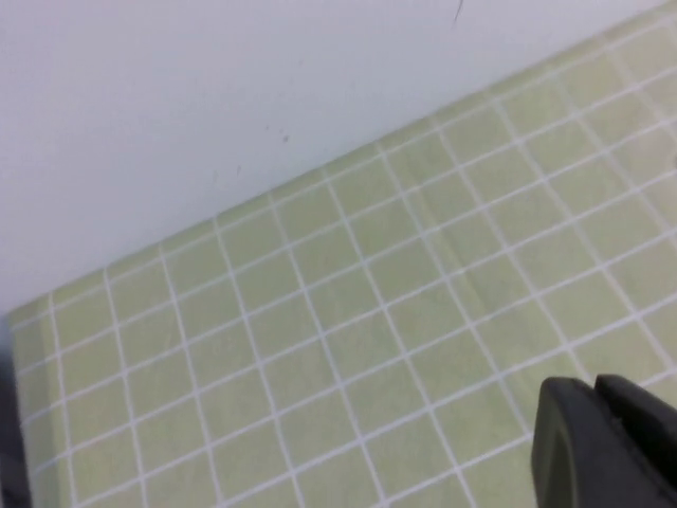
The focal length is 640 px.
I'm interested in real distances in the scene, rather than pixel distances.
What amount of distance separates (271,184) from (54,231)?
17.9cm

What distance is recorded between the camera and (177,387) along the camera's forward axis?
486 millimetres

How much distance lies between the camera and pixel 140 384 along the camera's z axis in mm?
494

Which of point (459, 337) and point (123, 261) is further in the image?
point (123, 261)

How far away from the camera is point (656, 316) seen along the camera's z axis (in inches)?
17.55

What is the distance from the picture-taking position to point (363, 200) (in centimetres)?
54.5

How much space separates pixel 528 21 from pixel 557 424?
19.45 inches

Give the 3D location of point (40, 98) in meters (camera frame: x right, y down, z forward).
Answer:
(-0.186, -0.104, 0.409)

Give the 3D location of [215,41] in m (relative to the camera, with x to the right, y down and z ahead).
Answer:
(-0.079, -0.146, 0.426)

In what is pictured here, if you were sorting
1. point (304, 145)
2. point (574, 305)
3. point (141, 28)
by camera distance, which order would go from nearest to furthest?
point (141, 28), point (574, 305), point (304, 145)

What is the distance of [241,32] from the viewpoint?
0.428 metres

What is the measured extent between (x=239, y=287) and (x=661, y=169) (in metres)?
0.348

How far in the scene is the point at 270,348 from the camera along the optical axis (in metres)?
0.488

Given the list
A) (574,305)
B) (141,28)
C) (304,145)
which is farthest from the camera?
(304,145)

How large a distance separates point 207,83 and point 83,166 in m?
0.110

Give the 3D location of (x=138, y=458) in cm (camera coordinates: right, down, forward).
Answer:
(-14.1, 14.1, 46.1)

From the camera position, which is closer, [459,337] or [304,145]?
[459,337]

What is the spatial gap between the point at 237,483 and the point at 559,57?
0.448 meters

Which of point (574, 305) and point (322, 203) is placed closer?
point (574, 305)

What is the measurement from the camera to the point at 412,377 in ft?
1.491

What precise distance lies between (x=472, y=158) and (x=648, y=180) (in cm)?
13.7

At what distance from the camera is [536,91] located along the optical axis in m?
0.566

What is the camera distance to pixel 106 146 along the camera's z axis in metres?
0.460
